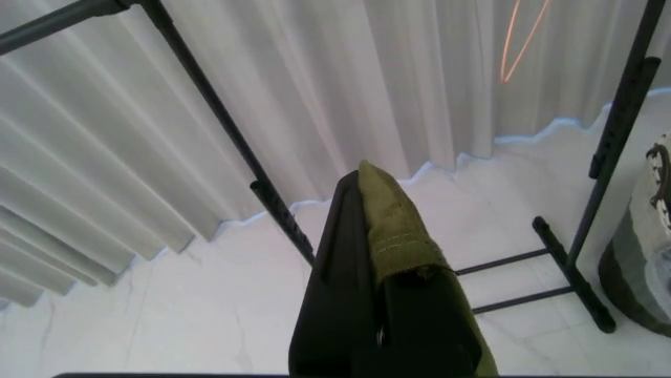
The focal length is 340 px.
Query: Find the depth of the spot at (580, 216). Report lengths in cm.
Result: 120 cm
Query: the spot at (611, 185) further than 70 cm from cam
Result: Yes
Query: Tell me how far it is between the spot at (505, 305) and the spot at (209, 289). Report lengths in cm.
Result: 117 cm
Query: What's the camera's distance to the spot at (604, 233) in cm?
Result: 113 cm
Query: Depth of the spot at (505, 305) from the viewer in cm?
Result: 108 cm
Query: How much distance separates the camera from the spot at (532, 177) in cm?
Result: 135 cm
